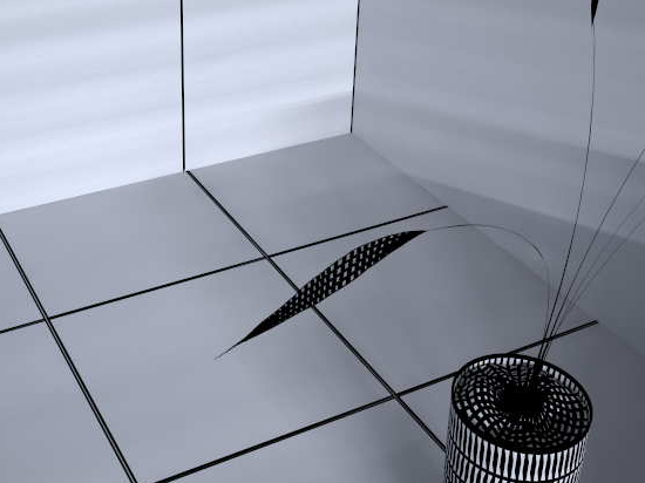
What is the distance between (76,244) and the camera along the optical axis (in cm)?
280

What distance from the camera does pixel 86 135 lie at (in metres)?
2.92

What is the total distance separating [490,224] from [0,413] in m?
1.38

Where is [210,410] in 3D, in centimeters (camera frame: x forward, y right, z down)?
(229, -24, 36)

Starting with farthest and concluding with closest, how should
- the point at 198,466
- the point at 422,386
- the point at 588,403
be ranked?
the point at 422,386, the point at 198,466, the point at 588,403

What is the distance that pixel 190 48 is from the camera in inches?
116

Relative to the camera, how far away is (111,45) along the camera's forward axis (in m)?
2.82

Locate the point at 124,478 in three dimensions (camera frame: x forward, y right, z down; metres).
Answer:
(2.12, -0.39, 0.46)

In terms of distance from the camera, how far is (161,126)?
9.96ft

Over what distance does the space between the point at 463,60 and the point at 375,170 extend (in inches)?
21.4

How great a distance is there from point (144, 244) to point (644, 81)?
1.35 m

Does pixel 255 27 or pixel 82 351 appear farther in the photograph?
pixel 255 27

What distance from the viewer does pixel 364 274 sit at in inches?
108

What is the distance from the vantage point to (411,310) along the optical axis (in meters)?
2.63

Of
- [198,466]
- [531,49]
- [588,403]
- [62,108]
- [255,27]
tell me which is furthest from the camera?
[255,27]

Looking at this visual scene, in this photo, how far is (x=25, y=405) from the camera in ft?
7.46

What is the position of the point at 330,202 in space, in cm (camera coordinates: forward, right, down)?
(305, 2, -12)

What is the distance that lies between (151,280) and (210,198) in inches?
17.1

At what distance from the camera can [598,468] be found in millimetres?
2220

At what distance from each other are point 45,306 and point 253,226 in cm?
64

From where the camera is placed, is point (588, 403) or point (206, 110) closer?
point (588, 403)

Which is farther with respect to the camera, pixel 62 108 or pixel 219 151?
pixel 219 151

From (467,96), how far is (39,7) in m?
1.18
